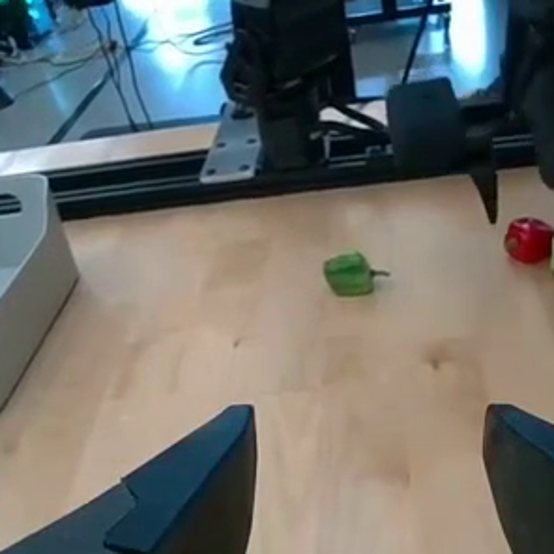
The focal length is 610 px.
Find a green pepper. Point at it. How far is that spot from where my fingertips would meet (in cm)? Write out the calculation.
Where the fingertips would meet: at (373, 444), depth ≈ 11.0 cm
Green pepper: at (352, 276), depth ≈ 41.5 cm
Forward = object depth - fingertip depth = 41.5 - 11.0 = 30.5 cm
Right of the fingertips ≈ 1.4 cm
Down from the fingertips ≈ -6.2 cm
Straight-line distance = sqrt(forward^2 + right^2 + down^2) = sqrt(30.5^2 + 1.4^2 + (-6.2)^2) = 31.2 cm
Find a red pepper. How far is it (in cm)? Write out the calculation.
Position in the image: (530, 234)
Edges: (505, 234), (551, 246)
Apparent size = sqrt((551 - 505)^2 + (246 - 234)^2) = 48 px
Physical size ≈ 3.2 cm
Depth = focal length * physical size / apparent size = 610 * 3.2 / 48 = 40.7 cm
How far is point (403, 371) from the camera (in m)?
0.366
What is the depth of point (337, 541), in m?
0.291
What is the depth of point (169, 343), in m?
0.419
